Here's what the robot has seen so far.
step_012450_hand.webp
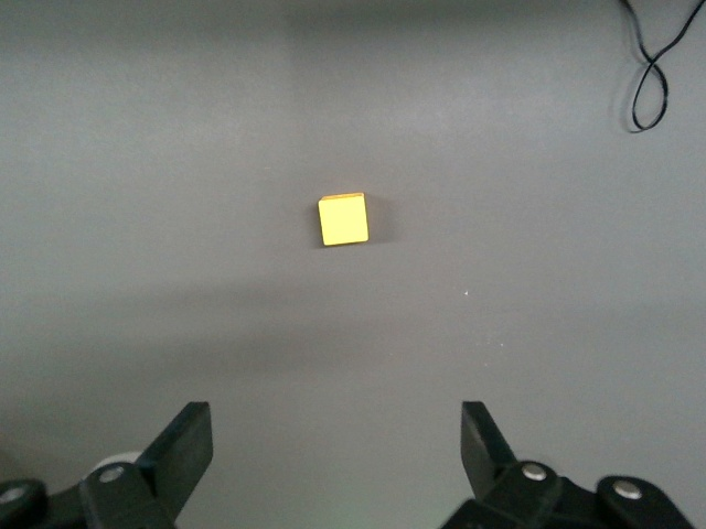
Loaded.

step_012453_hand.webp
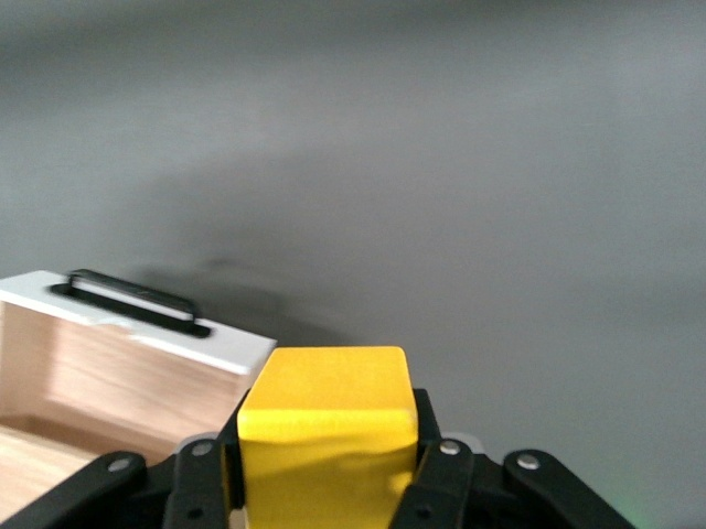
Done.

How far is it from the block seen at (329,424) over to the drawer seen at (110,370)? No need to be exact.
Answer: Best guess: 54 centimetres.
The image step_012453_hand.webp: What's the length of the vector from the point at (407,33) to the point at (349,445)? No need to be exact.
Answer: Around 51 centimetres, point to point.
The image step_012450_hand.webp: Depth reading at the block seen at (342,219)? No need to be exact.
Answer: Maybe 48 centimetres.
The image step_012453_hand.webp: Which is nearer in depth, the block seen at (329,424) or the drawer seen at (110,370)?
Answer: Closer: the block
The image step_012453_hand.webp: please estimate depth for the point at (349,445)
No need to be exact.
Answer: I'd estimate 11 centimetres.
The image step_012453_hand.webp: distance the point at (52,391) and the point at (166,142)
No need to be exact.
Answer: Looks like 37 centimetres.
